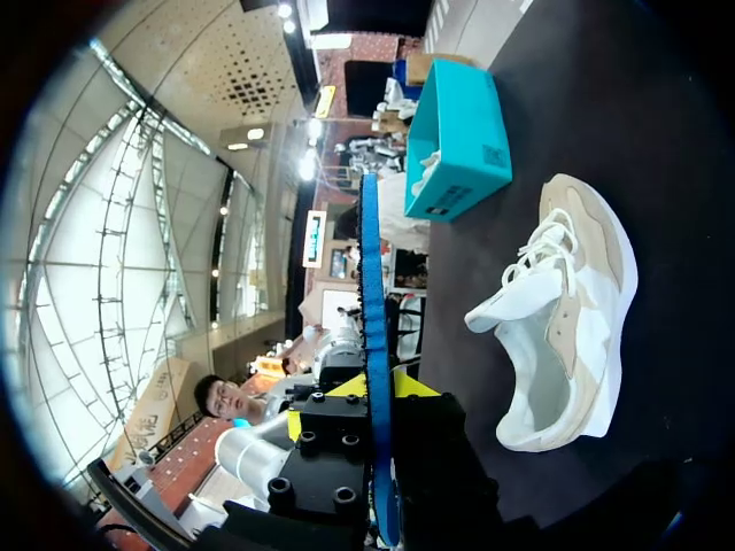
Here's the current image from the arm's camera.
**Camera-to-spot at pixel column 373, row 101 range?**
4.86 m.

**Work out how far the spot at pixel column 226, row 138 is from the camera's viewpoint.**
Roughly 4.86 m.

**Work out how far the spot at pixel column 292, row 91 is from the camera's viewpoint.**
Close to 4.50 m.

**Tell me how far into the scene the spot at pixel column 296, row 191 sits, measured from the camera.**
Its depth is about 6.64 m.

